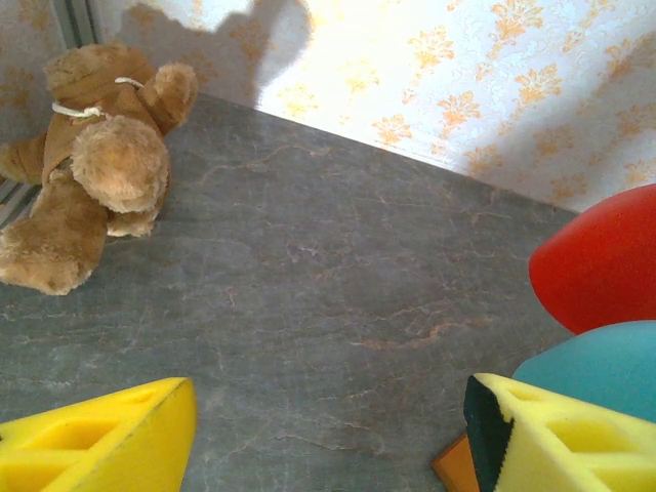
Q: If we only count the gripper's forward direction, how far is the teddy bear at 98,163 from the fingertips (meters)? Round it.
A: 0.20 meters
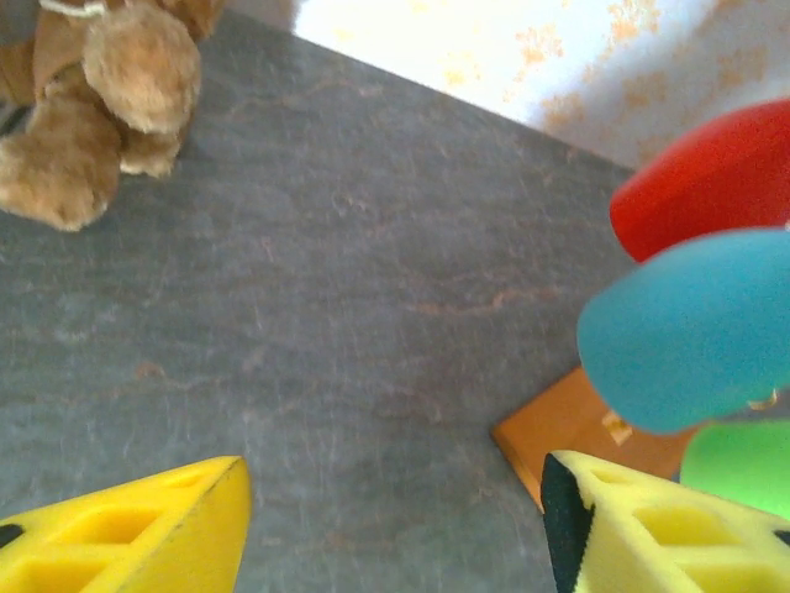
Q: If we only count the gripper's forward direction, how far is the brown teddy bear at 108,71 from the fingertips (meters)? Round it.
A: 0.23 meters
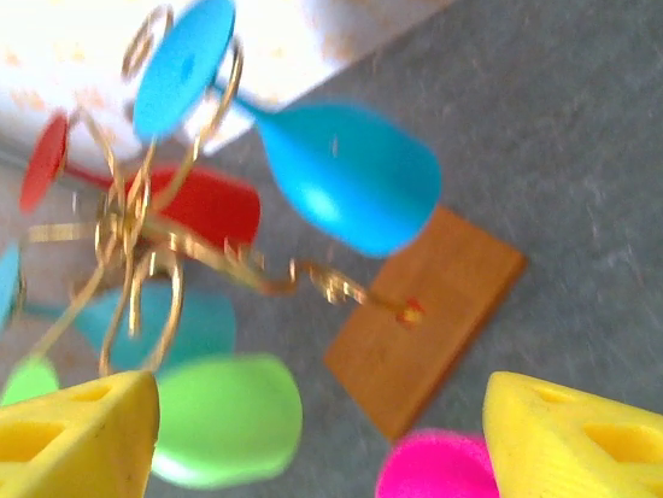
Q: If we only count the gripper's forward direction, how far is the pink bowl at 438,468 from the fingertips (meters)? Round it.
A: 0.11 meters
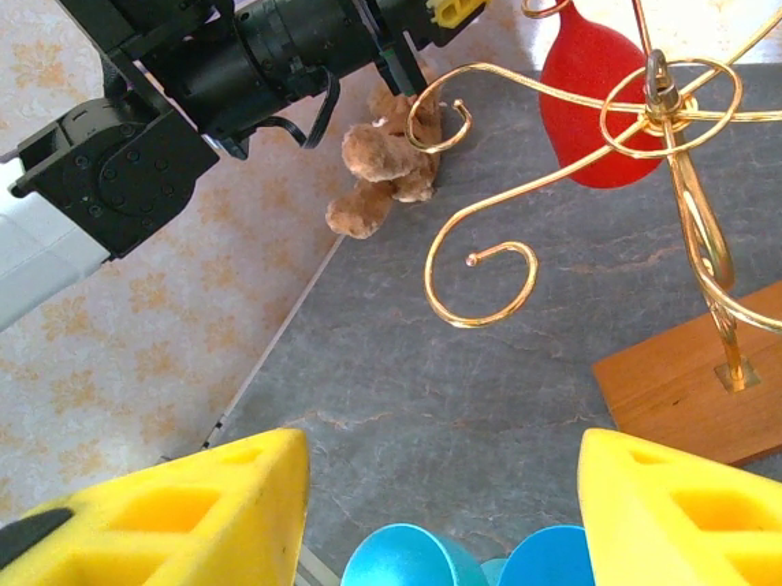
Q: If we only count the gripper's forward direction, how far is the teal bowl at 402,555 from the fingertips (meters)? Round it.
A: 0.17 meters
